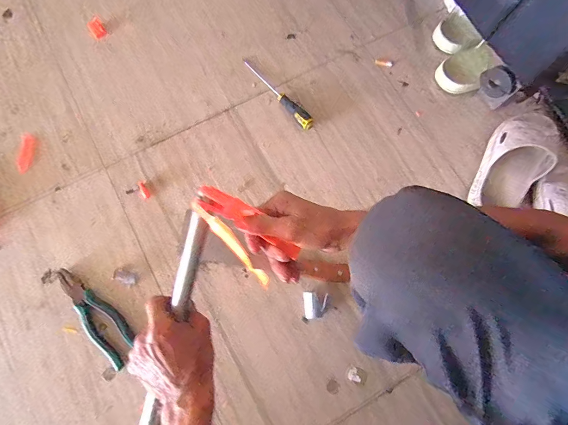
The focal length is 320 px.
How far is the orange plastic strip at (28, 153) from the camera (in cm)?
61.7
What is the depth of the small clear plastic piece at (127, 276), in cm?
55.3
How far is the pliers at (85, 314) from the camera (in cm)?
53.8
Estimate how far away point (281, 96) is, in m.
0.63
